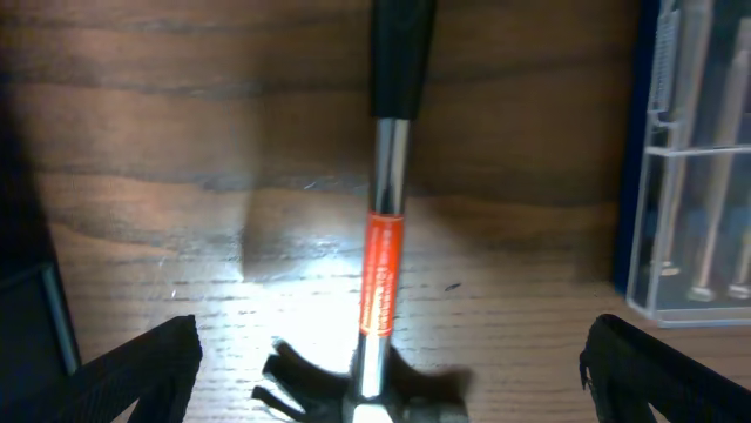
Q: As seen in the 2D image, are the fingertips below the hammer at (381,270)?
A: yes
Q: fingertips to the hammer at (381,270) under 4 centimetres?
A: yes
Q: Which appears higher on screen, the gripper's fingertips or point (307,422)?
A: the gripper's fingertips
